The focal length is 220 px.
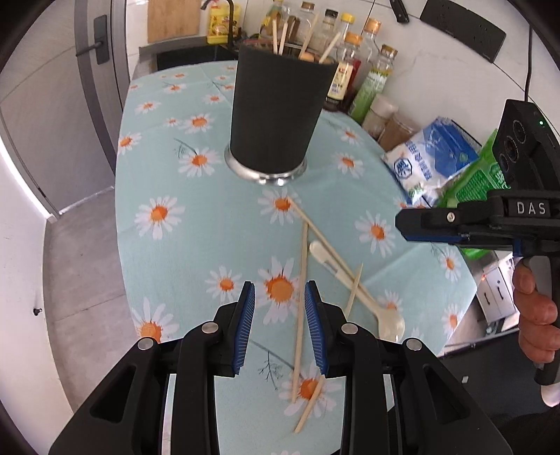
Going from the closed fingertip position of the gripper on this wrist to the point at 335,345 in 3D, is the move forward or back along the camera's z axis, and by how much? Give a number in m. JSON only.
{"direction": "back", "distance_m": 0.058}

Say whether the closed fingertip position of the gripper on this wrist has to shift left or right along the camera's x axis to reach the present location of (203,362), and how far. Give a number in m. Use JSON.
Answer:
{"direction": "left", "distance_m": 0.025}

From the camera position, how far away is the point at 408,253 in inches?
10.56

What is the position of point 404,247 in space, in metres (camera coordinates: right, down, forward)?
(0.175, 0.019, 0.271)

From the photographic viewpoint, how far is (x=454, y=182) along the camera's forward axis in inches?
11.45

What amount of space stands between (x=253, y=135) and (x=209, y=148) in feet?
0.336

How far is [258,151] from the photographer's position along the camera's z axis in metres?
0.241

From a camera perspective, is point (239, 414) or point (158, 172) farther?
point (158, 172)

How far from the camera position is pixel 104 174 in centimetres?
105.6

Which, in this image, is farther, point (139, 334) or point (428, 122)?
point (428, 122)

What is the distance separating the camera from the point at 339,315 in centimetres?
9.0

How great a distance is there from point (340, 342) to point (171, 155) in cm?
31.3

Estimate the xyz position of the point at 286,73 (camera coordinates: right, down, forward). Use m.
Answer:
(0.004, -0.145, 0.157)

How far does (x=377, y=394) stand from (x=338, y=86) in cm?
50.0

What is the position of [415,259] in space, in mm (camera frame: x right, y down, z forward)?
(192, 36, 265)

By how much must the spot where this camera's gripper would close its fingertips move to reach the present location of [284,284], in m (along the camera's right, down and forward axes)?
(0.003, 0.015, 0.083)

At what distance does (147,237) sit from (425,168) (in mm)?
438

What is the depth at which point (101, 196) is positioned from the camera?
1147mm

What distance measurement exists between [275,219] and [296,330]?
0.125m

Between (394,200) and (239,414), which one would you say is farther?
(394,200)

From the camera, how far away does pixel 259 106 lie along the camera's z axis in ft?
0.633

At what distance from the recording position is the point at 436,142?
0.288m

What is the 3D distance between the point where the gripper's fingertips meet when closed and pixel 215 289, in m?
0.093

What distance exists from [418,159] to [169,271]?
1.350 feet

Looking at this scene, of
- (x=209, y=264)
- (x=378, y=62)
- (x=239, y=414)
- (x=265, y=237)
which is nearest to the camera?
(x=239, y=414)

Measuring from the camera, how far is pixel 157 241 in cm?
20.7

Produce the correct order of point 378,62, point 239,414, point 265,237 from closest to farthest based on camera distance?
point 239,414
point 265,237
point 378,62
